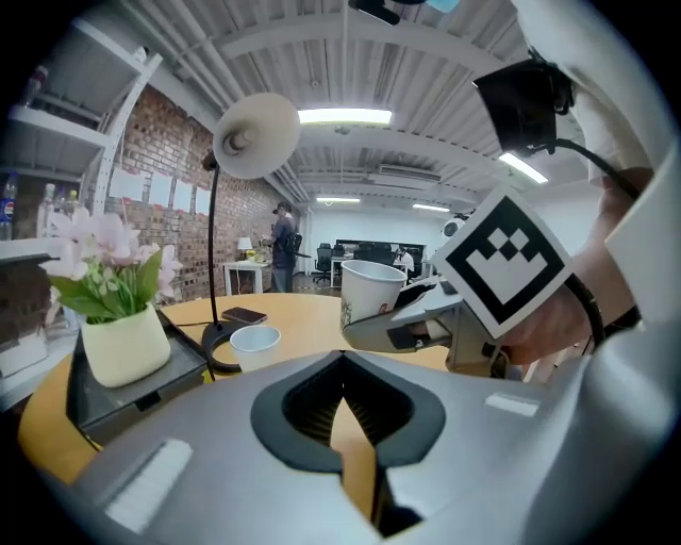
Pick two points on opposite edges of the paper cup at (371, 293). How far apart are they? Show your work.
True size ≈ 5.8 cm
Opposite edges: (342, 293), (398, 294)
Size in the image = √((398 − 342)² + (294 − 293)²) = 56 px
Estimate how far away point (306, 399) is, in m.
0.061
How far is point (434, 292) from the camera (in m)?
0.125
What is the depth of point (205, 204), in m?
1.436
